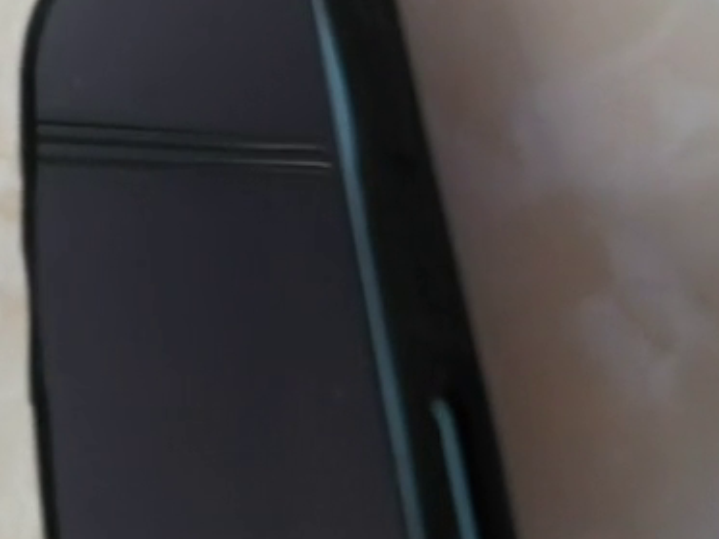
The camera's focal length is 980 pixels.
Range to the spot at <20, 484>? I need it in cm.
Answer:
15.2 cm.
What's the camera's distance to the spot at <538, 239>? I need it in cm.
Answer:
11.6 cm.
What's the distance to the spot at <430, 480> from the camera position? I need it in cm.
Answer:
8.8 cm.
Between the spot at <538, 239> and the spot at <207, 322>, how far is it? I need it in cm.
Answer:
4.0 cm.
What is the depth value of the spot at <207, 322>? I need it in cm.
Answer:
11.5 cm.
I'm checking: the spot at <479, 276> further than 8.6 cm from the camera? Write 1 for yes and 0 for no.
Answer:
1
